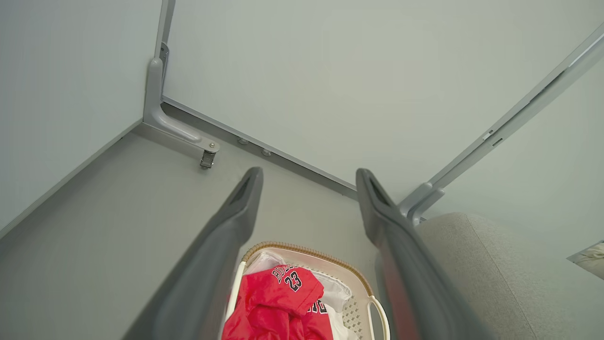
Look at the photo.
real distance the point at x=245, y=199 to the point at x=368, y=116: 0.677 m
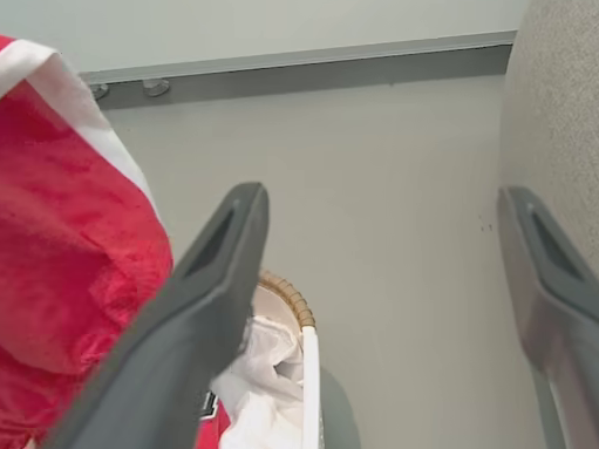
real distance the point at x=472, y=339 to the point at x=181, y=284: 0.475 m
